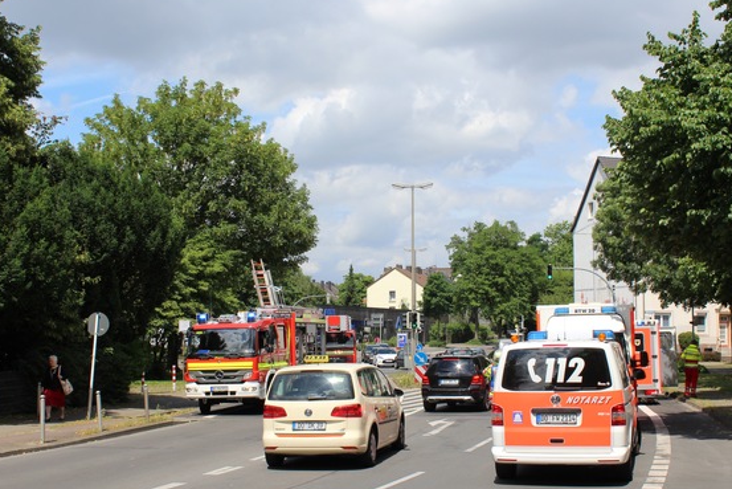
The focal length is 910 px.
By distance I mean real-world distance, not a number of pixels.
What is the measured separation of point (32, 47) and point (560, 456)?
21.7 metres

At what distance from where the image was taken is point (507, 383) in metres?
12.2

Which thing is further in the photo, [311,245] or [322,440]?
[311,245]

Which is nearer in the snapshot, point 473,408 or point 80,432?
point 80,432

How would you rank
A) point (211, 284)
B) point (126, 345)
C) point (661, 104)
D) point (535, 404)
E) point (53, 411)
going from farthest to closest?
point (211, 284)
point (126, 345)
point (53, 411)
point (661, 104)
point (535, 404)

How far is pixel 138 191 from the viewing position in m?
30.2

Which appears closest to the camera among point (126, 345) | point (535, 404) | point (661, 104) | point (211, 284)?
point (535, 404)

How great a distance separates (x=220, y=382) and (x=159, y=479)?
464 inches

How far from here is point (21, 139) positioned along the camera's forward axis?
25.6 metres

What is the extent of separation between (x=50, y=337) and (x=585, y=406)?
18.2m

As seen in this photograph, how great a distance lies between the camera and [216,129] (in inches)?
1889

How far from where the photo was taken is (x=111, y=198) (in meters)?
28.1

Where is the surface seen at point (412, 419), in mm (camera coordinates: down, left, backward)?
(4529, -1200, -23703)

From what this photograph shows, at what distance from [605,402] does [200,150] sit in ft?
123

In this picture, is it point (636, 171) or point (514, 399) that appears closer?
point (514, 399)

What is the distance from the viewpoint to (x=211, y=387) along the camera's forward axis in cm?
2523

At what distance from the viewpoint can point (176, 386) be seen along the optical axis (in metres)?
39.0

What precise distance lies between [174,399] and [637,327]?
622 inches

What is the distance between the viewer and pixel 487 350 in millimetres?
73690

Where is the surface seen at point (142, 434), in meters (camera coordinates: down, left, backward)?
(4.39, 5.19, -21.20)

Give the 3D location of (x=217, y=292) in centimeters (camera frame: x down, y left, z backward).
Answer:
(244, 759, -4673)

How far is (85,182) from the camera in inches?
1121

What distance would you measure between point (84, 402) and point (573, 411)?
19.2m
